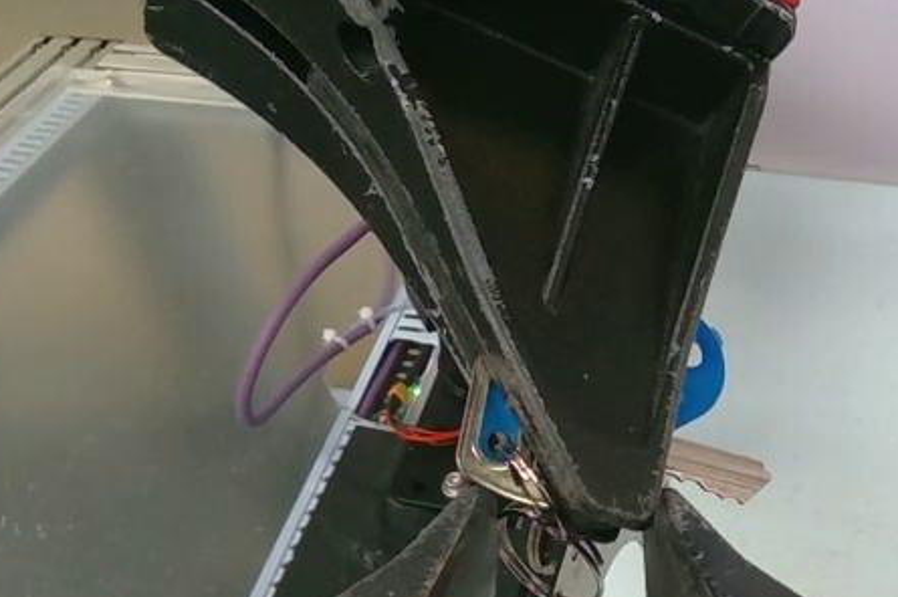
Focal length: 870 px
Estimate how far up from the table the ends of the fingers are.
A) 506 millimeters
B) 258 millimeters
B
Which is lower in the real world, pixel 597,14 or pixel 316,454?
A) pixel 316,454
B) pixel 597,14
A
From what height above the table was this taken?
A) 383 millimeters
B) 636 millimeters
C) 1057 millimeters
A
